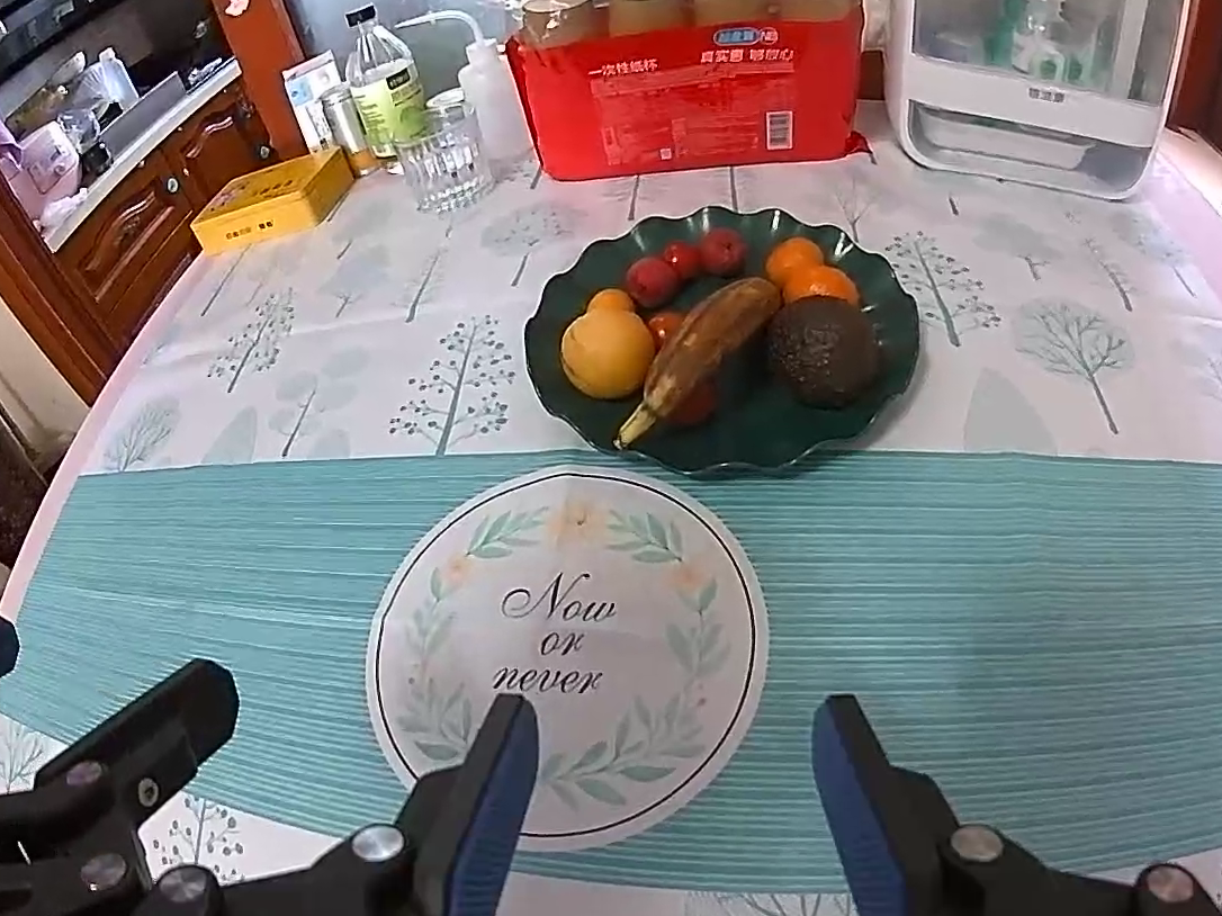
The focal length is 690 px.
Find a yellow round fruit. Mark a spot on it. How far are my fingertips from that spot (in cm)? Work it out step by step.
Where the fingertips would meet: pixel (680, 719), depth: about 12.9 cm
Yellow round fruit: pixel (605, 348), depth: about 36.7 cm
Ahead = object depth - fingertip depth = 36.7 - 12.9 = 23.8 cm
Right of the fingertips: about -3.9 cm
Down from the fingertips: about -13.6 cm
Distance = sqrt(ahead^2 + right^2 + down^2) = sqrt(23.8^2 + (-3.9)^2 + (-13.6)^2) = 27.7 cm
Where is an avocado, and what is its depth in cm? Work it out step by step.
Location: (825, 353)
Edge pixels: (767, 351), (880, 351)
Span in pixels = 880 - 767 = 113 px
Real span: about 6.0 cm
Depth = focal length * real span / span in pixels = 690 * 6.0 / 113 = 36.6 cm
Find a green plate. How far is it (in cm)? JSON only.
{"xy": [762, 430], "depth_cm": 37.6}
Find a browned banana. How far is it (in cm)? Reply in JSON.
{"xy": [725, 317], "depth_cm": 33.8}
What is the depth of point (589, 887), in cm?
26.3
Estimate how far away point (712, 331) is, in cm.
33.3
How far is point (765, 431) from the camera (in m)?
0.376
